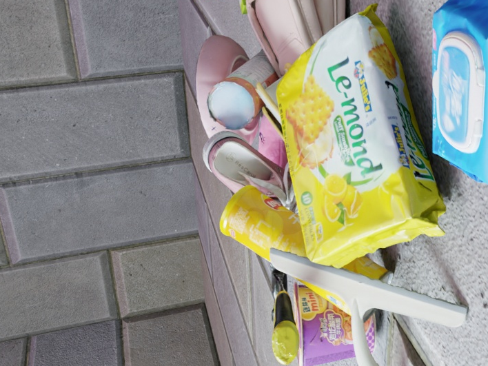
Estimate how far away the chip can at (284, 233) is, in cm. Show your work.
Edges: (238, 190), (381, 279)
Physical size across the line of sight ≈ 20.5 cm
Size in pixels = sqrt((381 - 238)^2 + (279 - 190)^2) = 168 px
Focal length ≈ 630 px
Depth = focal length * physical size / size in pixels = 630 * 20.5 / 168 = 76.9 cm
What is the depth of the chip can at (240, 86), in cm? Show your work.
Edges: (211, 117), (274, 68)
Physical size across the line of sight ≈ 11.6 cm
Size in pixels = sqrt((274 - 211)^2 + (117 - 68)^2) = 80 px
Depth = focal length * physical size / size in pixels = 630 * 11.6 / 80 = 91.3 cm
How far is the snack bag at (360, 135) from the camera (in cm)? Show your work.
Edges: (335, 25), (402, 242)
Physical size across the line of sight ≈ 23.4 cm
Size in pixels = sqrt((402 - 335)^2 + (242 - 25)^2) = 227 px
Depth = focal length * physical size / size in pixels = 630 * 23.4 / 227 = 64.9 cm
